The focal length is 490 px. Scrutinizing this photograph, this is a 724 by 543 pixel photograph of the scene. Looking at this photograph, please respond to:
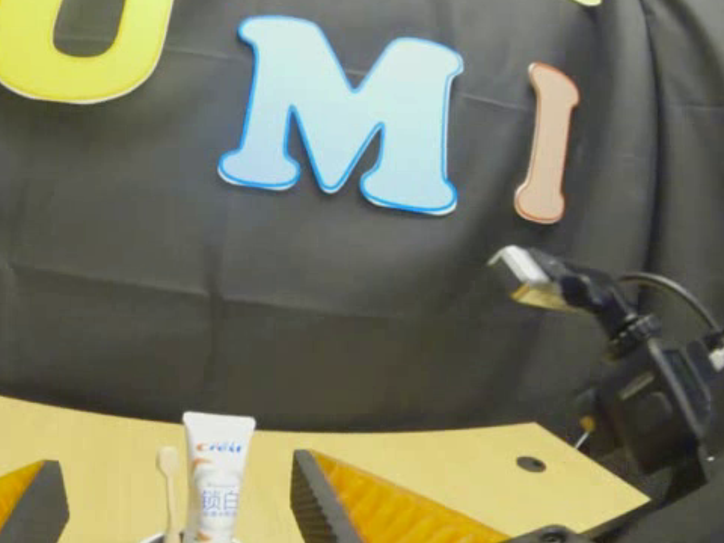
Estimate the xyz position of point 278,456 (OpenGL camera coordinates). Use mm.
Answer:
(-104, -311, -665)

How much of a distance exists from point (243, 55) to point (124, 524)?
82.0 cm

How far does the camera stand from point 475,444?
855 mm

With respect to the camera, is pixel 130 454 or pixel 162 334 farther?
pixel 162 334

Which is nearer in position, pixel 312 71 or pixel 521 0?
pixel 312 71

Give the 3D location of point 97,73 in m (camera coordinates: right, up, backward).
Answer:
(-0.412, 0.380, -0.644)

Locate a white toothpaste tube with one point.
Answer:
[216, 506]

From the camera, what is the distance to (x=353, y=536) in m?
0.103

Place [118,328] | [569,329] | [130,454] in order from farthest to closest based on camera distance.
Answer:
[569,329] > [118,328] > [130,454]

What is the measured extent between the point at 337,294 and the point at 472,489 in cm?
43.8

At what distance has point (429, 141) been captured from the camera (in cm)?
85.9

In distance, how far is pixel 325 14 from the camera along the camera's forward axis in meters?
0.785

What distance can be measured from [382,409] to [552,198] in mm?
596

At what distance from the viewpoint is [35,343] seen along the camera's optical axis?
65.8 cm

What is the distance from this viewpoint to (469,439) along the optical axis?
2.864ft

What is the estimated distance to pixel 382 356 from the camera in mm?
891

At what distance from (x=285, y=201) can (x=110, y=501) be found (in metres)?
0.580

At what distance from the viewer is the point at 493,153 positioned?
0.915m
